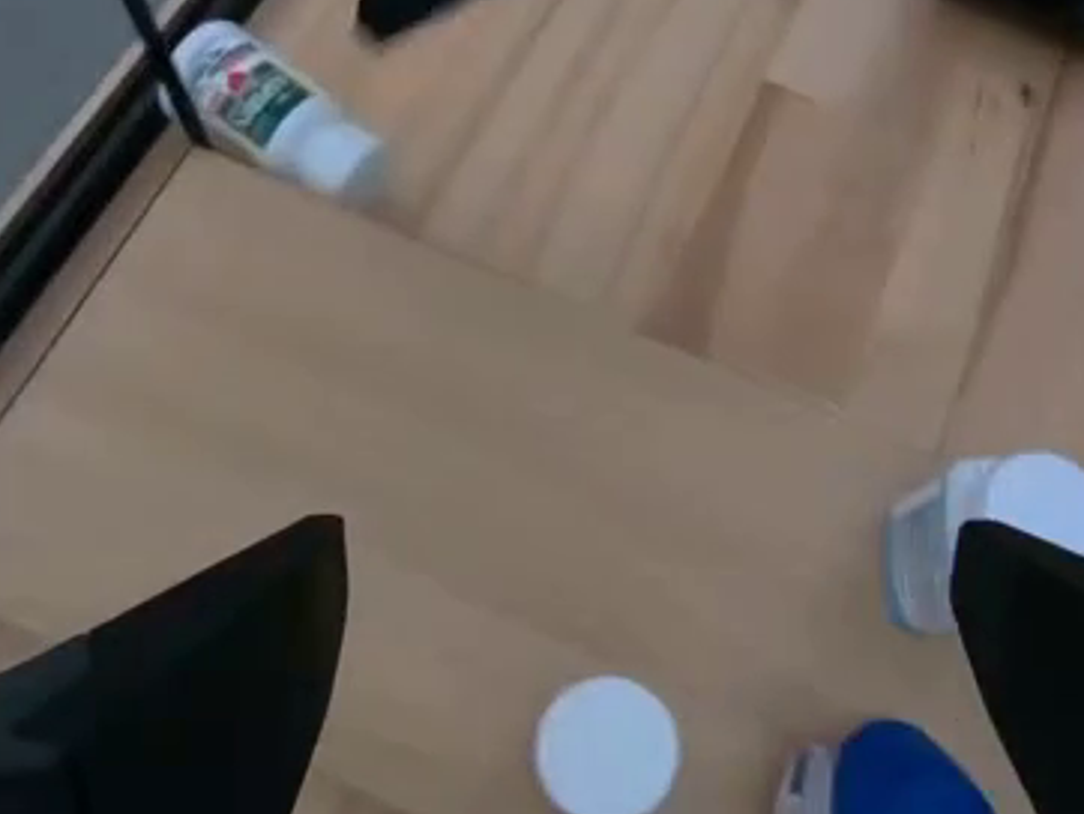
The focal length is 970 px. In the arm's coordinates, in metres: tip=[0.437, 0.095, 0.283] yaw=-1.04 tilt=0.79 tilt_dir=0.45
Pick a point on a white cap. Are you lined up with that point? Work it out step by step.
White cap: pixel (606, 734)
Going straight down, the gripper lands at: (579, 735)
Offset right in the image ≈ 0.007 m
Offset up in the image ≈ 0.000 m
Image right, in the arm's axes = (cos(yaw), sin(yaw)) = (cos(-1.04), sin(-1.04)) = (0.506, -0.862)
Image up, in the arm's axes = (-sin(yaw), cos(yaw)) = (0.862, 0.506)
Move = offset right * image right + offset up * image up = 0.007 * (0.506, -0.862) + 0.000 * (0.862, 0.506) = (0.004, -0.006) m
New position = tip + move = (0.437, 0.095) + (0.004, -0.006) = (0.441, 0.089) m
Length of the move = sqrt(0.004^2 + (-0.006)^2) = 0.007 m
Lined up (within 0.02 m)? 0.007 < 0.02, so yes
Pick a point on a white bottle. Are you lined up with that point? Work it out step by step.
White bottle: pixel (279, 124)
Going straight down, the gripper lands at: (579, 735)
Offset right in the image ≈ -0.122 m
Offset up in the image ≈ 0.250 m
Image right, in the arm's axes = (cos(yaw), sin(yaw)) = (cos(-1.04), sin(-1.04)) = (0.506, -0.862)
Image up, in the arm's axes = (-sin(yaw), cos(yaw)) = (0.862, 0.506)
Move = offset right * image right + offset up * image up = -0.122 * (0.506, -0.862) + 0.250 * (0.862, 0.506) = (0.154, 0.232) m
New position = tip + move = (0.437, 0.095) + (0.154, 0.232) = (0.591, 0.327) m
Length of the move = sqrt(0.154^2 + 0.232^2) = 0.278 m
Lined up (within 0.02 m)? 0.278 >= 0.02, so no
